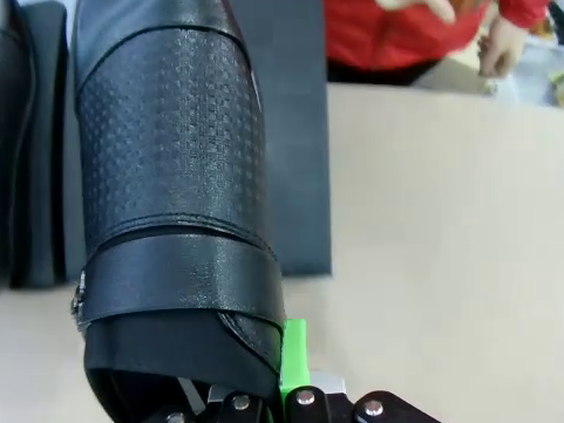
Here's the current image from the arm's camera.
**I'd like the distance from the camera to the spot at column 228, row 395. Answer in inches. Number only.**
4.1

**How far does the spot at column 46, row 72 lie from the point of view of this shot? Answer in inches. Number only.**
12.0

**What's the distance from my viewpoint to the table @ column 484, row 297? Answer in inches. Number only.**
15.3

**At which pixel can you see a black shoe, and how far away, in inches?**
column 174, row 155, 4.8 inches

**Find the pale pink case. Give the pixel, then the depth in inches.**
Not in view

